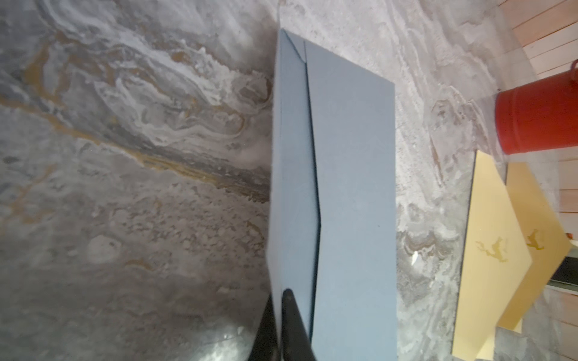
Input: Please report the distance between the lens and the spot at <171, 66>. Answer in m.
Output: It's 0.091 meters away.
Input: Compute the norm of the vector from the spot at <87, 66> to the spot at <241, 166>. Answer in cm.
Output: Looks like 6.9 centimeters.
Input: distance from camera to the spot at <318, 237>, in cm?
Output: I'd estimate 12.4 centimeters.
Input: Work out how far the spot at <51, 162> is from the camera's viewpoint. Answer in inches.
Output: 2.8 inches, roughly.
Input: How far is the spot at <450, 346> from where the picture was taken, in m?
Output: 0.204 meters.
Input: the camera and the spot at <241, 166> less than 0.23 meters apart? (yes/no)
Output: yes
